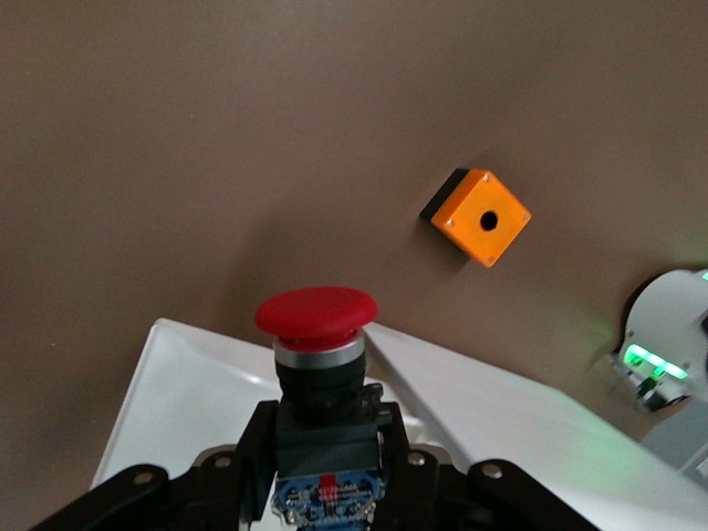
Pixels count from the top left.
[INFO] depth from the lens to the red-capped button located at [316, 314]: 128 mm.
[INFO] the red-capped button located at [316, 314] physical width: 37 mm.
